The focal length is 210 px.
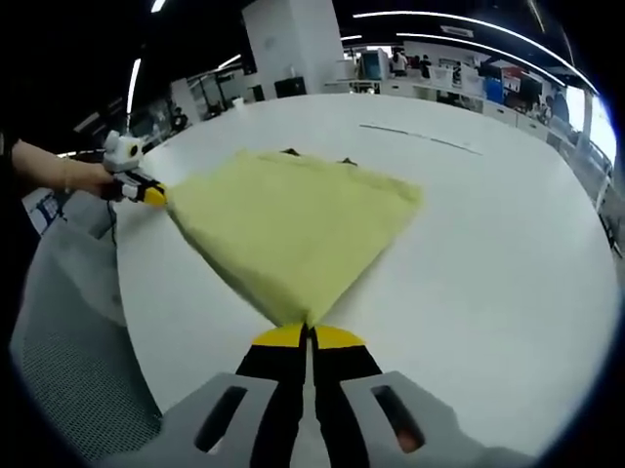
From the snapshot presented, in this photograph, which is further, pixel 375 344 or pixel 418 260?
pixel 418 260

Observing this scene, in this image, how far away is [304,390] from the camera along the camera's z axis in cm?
10.3

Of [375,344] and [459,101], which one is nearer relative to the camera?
[375,344]

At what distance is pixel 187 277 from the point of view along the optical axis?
19.0 cm

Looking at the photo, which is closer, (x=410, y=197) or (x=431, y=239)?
(x=431, y=239)

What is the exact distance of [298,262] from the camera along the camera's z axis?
0.170m

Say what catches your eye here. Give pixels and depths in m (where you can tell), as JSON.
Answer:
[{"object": "table", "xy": [488, 253]}, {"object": "garment", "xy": [293, 219], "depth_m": 0.213}]

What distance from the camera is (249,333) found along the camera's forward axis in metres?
0.138

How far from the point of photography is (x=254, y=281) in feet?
0.549

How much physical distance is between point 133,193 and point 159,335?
0.279 m

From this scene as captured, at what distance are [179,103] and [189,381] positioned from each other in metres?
7.837

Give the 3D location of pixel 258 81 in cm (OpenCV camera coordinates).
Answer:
(-85.1, -262.1, 274.9)

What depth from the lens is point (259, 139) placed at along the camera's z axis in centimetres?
48.5

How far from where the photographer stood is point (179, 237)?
0.246 metres

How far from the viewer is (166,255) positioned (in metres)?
0.223

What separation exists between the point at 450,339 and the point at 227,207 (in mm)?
279

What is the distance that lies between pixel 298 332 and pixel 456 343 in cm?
11.0

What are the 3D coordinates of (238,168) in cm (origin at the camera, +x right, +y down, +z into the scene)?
(-12.4, -11.9, 34.4)
